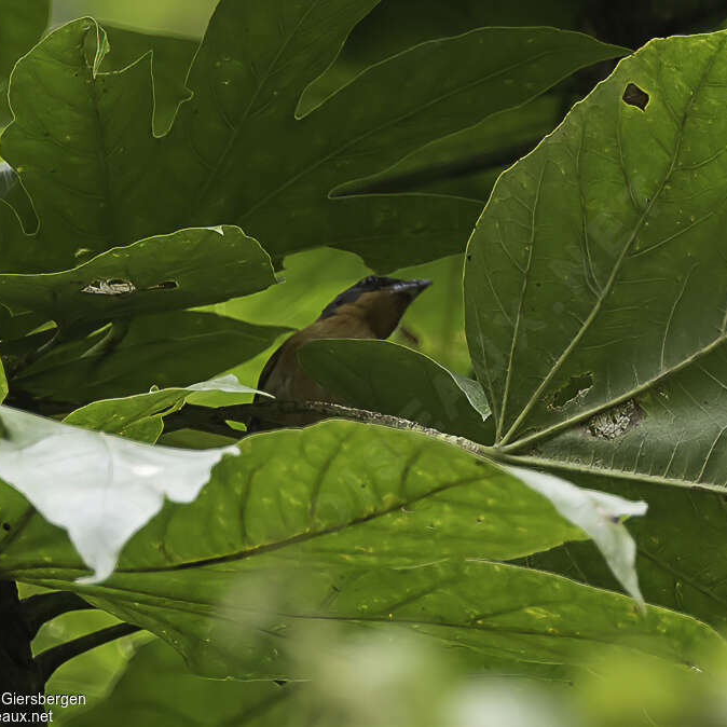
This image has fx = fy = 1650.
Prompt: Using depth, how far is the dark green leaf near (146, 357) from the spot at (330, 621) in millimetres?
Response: 192 mm.

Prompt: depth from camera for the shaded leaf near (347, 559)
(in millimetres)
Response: 505 mm.

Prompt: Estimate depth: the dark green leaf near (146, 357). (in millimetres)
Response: 672 mm.

